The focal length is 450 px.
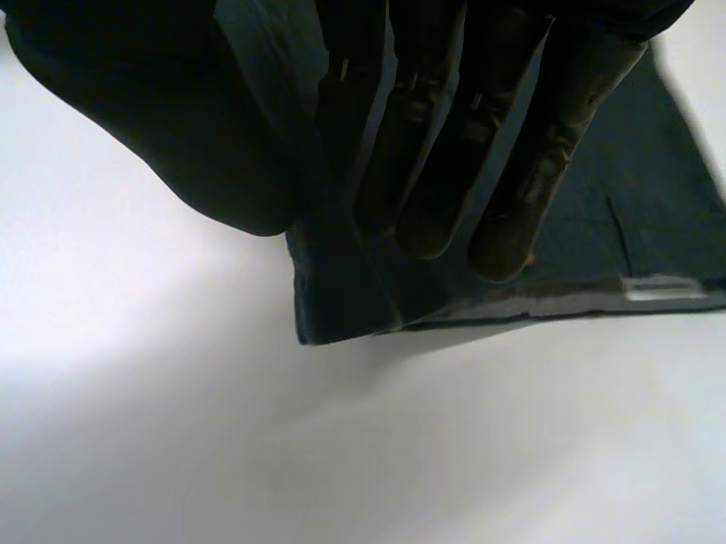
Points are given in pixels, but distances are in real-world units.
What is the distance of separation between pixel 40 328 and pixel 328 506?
7.35 inches

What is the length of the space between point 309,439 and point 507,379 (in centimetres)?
13.0

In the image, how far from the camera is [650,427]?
293mm

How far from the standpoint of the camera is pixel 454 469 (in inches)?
10.20

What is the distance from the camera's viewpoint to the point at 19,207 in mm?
264

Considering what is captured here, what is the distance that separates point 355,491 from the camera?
0.804 ft

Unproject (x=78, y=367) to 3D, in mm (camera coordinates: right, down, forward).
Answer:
(-153, 54, 242)

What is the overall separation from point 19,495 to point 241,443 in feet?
0.35

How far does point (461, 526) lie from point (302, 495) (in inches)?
3.59

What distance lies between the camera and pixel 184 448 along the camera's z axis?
239 mm

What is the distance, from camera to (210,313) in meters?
0.26

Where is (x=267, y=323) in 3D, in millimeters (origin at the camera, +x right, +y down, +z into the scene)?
(-55, 33, 268)

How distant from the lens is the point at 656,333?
319mm

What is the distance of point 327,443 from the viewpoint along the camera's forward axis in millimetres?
251

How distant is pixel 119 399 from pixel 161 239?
0.10 meters

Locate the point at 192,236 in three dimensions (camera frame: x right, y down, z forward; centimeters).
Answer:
(-10.4, -2.0, 27.7)

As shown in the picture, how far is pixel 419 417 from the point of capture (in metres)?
0.27

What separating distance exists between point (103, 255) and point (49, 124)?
0.10 metres
